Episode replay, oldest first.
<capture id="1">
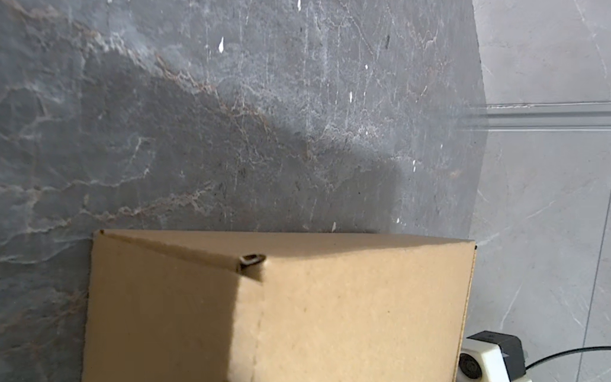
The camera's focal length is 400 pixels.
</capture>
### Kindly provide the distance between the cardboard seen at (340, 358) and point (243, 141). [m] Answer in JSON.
{"value_m": 0.079}

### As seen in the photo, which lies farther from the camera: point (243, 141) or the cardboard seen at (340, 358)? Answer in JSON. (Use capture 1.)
{"value": "point (243, 141)"}

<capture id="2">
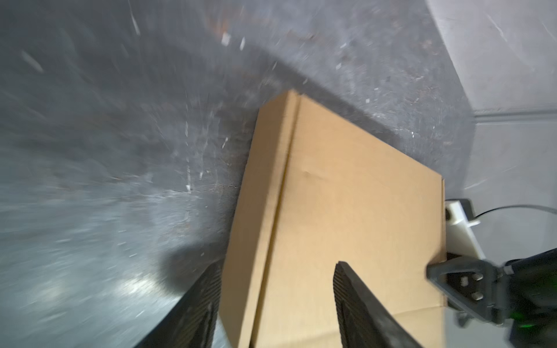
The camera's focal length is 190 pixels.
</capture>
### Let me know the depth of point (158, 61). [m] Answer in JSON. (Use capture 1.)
{"value_m": 0.111}

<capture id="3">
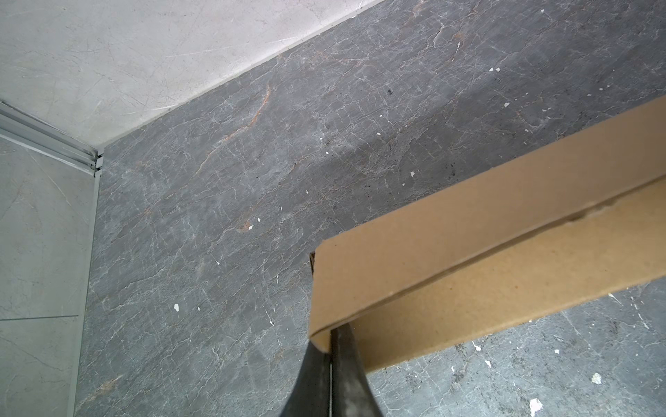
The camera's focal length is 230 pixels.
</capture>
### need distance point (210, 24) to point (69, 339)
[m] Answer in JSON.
{"value_m": 0.474}

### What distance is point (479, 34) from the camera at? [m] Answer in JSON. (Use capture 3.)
{"value_m": 0.302}

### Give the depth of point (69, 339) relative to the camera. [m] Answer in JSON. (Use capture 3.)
{"value_m": 0.318}

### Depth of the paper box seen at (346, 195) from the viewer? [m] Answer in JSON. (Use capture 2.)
{"value_m": 0.164}

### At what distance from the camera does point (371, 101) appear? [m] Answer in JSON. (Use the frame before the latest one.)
{"value_m": 0.282}

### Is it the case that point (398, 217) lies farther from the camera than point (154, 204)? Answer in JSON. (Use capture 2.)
{"value": true}

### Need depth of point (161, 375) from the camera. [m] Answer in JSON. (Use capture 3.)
{"value_m": 0.267}

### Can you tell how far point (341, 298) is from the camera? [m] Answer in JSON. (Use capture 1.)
{"value_m": 0.112}

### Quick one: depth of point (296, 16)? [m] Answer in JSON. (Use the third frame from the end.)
{"value_m": 0.177}

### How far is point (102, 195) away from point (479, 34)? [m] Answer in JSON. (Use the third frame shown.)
{"value_m": 0.609}

